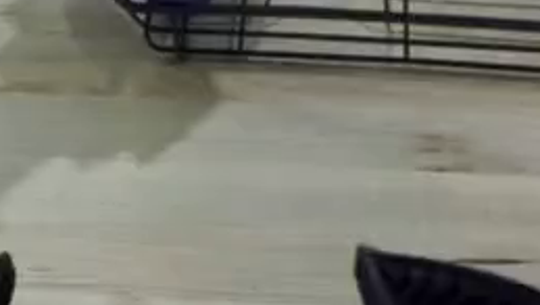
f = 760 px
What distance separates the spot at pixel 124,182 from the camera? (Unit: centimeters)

approximately 49.7cm

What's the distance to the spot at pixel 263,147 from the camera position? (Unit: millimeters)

approximately 512mm

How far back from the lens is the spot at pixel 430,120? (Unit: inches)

approximately 20.7in

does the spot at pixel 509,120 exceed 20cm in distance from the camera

yes

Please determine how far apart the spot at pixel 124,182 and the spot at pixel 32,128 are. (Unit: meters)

approximately 0.076m

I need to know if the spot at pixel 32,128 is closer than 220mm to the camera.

no

